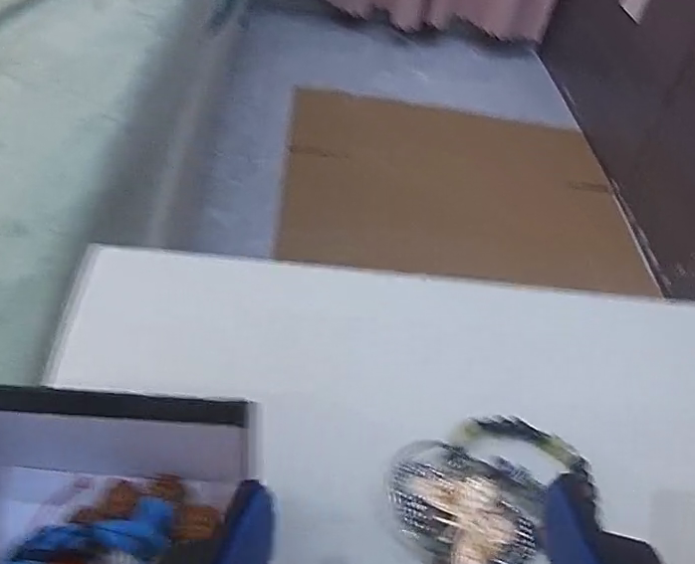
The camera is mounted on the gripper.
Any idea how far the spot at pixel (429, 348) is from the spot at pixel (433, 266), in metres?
~0.716 metres.
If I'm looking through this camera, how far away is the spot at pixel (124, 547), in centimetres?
~17.6 centimetres.
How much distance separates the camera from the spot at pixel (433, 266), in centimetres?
~99.9 centimetres.
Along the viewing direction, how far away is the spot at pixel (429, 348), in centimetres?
~29.3 centimetres.
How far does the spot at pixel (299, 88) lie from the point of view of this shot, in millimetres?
~1340 millimetres.
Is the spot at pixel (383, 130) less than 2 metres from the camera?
Yes.
